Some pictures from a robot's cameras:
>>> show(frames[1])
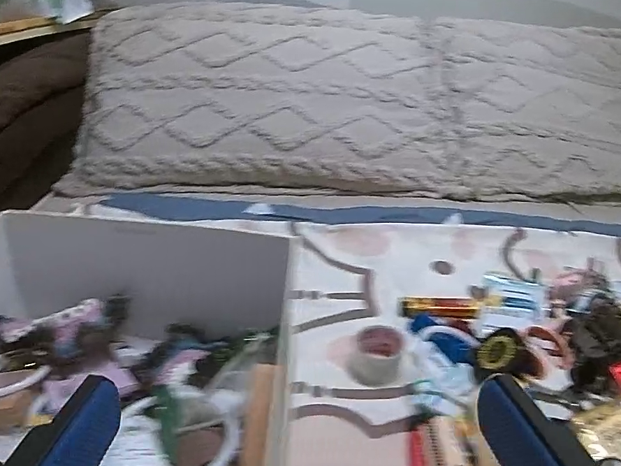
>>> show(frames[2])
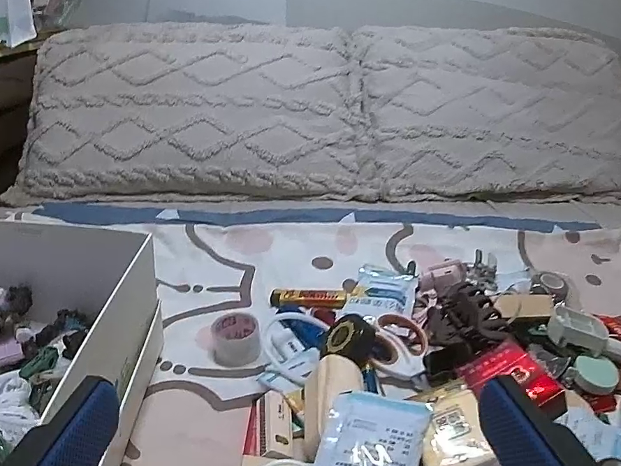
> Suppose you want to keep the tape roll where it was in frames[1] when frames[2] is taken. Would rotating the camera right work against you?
Yes.
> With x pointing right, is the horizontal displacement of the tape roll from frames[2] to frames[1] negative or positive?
Positive.
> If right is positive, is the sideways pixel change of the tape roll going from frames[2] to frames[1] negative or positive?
Positive.
